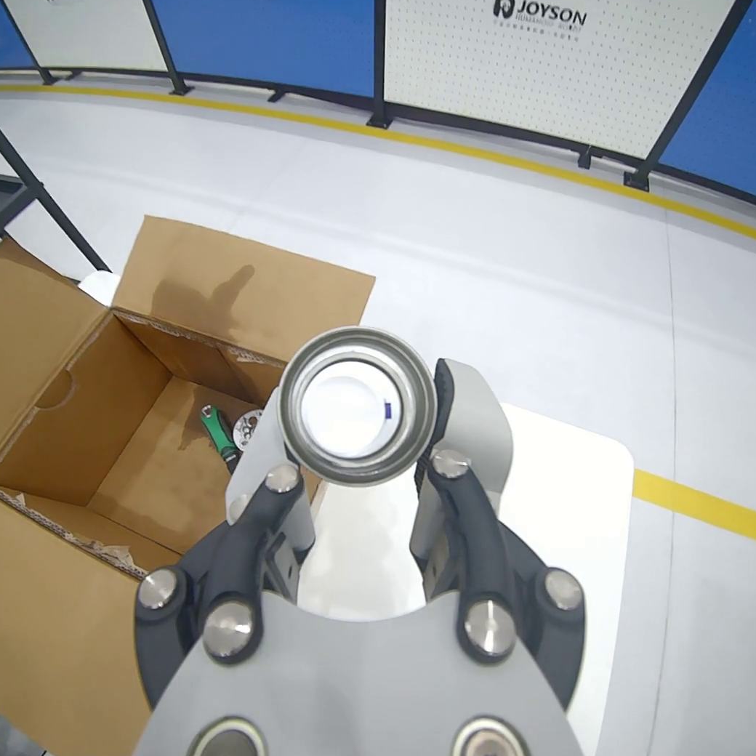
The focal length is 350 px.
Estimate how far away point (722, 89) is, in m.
1.344
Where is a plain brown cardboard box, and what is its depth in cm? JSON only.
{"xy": [65, 404], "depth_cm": 39.5}
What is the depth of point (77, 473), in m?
0.442
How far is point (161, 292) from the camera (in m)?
0.394
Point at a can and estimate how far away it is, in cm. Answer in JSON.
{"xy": [356, 409], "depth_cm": 9.5}
